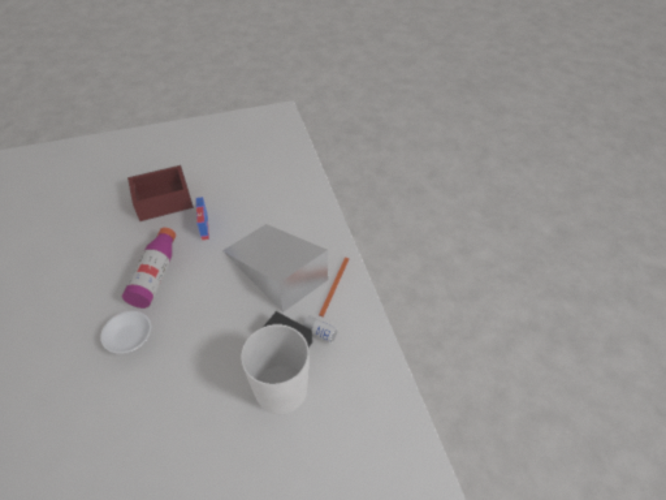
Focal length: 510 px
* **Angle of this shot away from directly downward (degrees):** 40
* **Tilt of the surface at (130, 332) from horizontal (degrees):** 1
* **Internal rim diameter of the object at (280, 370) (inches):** 3.3
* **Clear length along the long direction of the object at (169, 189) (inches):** 3.3
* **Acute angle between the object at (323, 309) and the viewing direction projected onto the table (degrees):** 20
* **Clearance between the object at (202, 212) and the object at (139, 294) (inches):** 1.6
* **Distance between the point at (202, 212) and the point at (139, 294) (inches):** 7.4
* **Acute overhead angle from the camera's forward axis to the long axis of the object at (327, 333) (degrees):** 62
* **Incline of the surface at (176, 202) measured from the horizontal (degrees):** 89
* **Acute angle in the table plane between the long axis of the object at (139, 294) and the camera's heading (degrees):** 8
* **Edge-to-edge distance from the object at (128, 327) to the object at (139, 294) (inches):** 0.7
